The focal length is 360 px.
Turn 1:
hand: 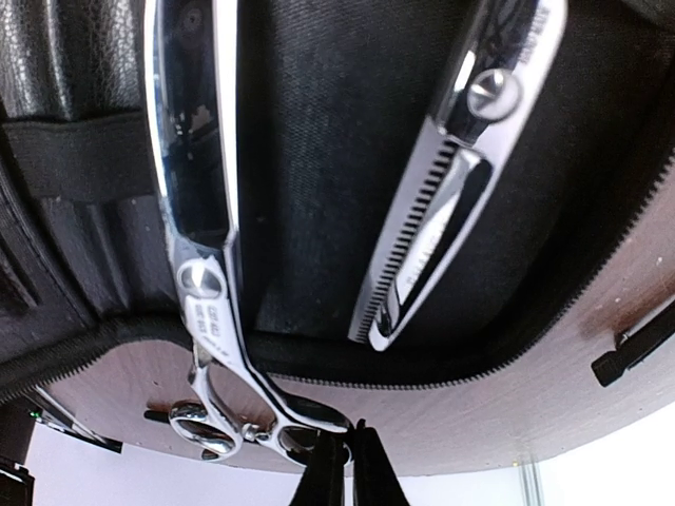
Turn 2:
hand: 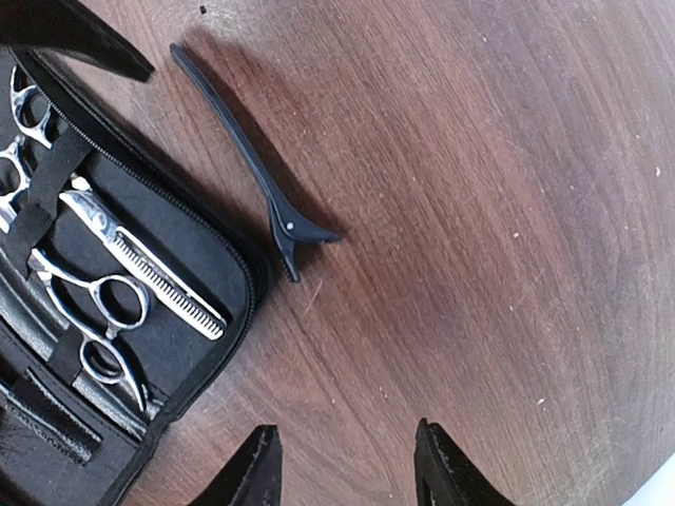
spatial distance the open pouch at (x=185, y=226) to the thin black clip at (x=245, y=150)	39mm
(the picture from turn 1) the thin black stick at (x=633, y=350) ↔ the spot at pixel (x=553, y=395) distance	80mm
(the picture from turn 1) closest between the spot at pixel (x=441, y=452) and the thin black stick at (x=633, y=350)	The thin black stick at (x=633, y=350)
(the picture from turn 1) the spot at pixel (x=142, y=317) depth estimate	94mm
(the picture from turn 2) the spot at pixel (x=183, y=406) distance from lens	141mm
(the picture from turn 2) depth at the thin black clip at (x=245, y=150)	132mm
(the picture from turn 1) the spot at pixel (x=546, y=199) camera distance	66mm
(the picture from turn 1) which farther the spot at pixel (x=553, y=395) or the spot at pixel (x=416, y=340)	The spot at pixel (x=553, y=395)
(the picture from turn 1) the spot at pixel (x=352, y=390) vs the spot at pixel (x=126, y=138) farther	The spot at pixel (x=352, y=390)
